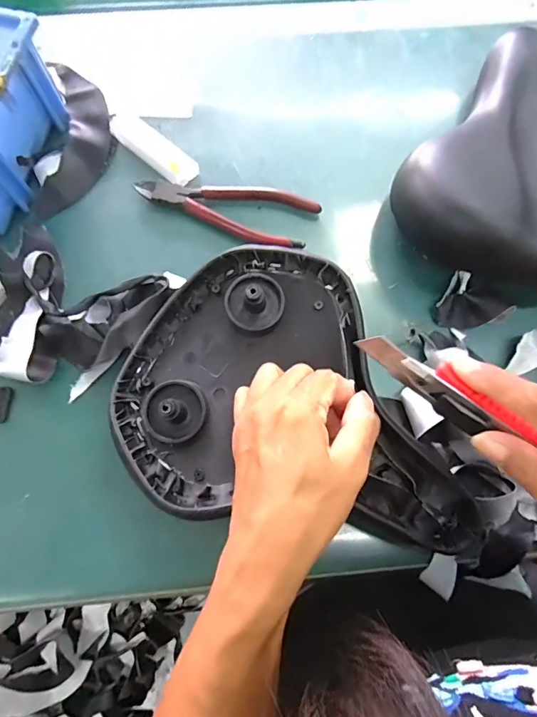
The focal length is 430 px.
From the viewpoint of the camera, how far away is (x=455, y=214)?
311 millimetres

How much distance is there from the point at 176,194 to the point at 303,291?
0.159 metres

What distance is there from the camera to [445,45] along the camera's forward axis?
1.432 feet

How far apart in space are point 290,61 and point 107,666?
2.459 ft

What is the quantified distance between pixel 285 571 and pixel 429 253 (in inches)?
10.14

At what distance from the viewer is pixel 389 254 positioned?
14.25 inches

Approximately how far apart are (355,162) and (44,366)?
0.317m

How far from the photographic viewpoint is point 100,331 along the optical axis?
333 mm

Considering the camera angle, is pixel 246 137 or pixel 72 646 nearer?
pixel 246 137

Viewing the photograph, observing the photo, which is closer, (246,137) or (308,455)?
(308,455)

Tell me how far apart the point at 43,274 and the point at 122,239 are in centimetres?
7.0

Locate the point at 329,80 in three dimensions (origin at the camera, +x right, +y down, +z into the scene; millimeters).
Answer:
(59, -271, 418)

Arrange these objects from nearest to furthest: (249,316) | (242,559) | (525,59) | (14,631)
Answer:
1. (242,559)
2. (249,316)
3. (525,59)
4. (14,631)

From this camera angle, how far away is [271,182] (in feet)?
1.257

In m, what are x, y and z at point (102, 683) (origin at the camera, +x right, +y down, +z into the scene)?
(-0.218, 0.427, 0.563)

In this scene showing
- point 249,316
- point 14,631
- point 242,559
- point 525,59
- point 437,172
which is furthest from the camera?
point 14,631

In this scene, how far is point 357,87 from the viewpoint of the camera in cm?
41.4

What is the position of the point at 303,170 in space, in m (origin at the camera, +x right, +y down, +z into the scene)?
(0.031, -0.170, 0.388)

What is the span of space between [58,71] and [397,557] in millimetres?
517

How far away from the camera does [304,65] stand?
1.390ft

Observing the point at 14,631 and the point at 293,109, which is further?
the point at 14,631

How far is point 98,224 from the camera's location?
14.61 inches

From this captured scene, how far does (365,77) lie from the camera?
41.9 cm
